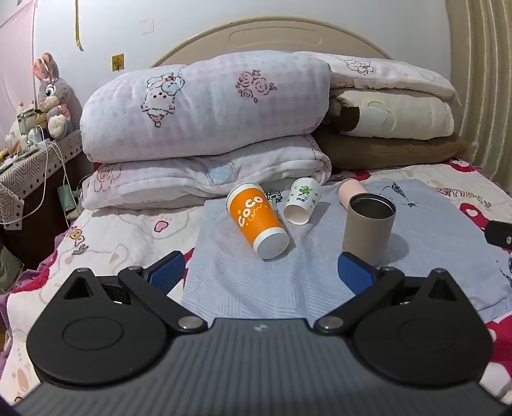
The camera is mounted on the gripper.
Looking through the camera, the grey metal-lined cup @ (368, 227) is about 0.30 m away.
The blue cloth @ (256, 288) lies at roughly 0.34 m from the camera.
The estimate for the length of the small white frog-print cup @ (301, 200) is 0.10 m.
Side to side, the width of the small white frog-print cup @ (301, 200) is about 0.06 m.
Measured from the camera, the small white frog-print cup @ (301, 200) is 0.44 m away.
